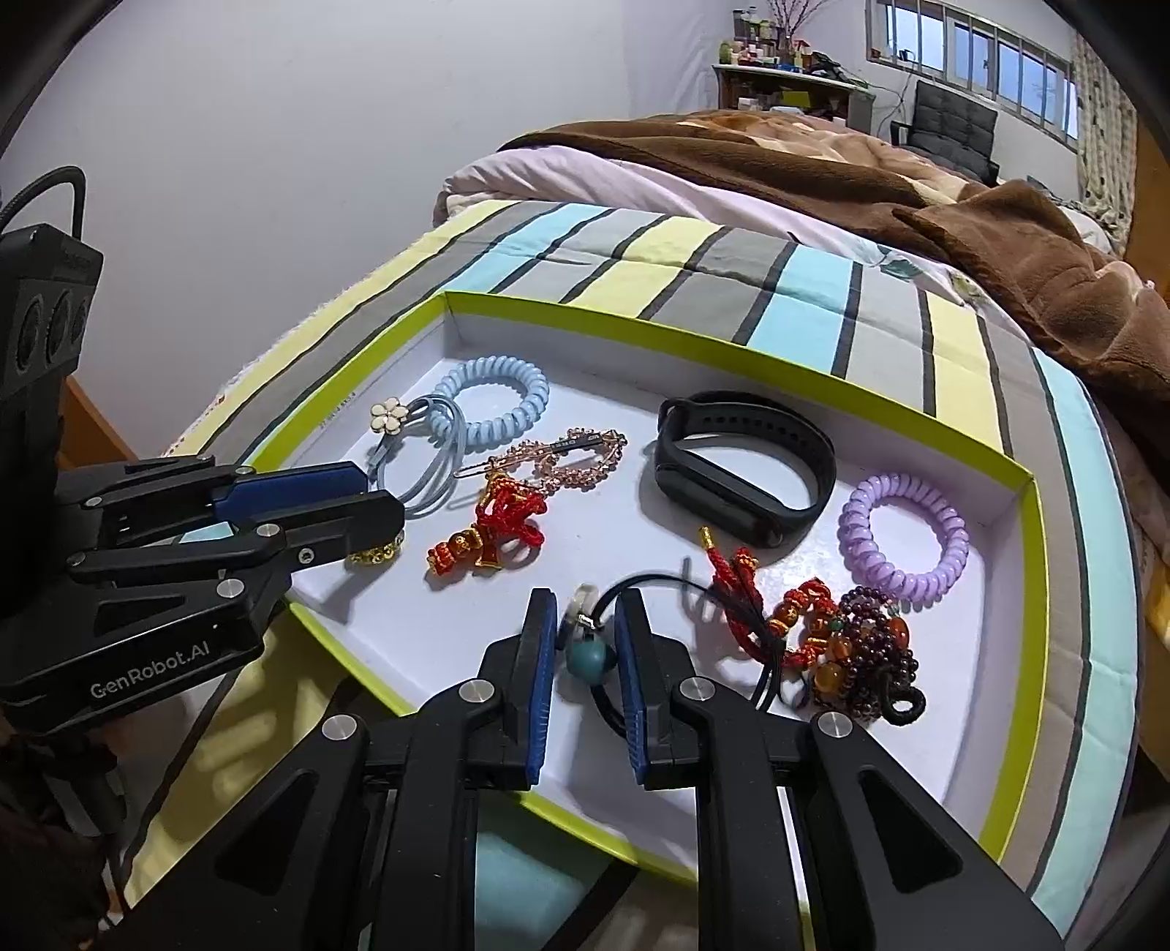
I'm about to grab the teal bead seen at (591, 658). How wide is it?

1.3 cm.

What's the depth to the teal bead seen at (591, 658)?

11.2 cm.

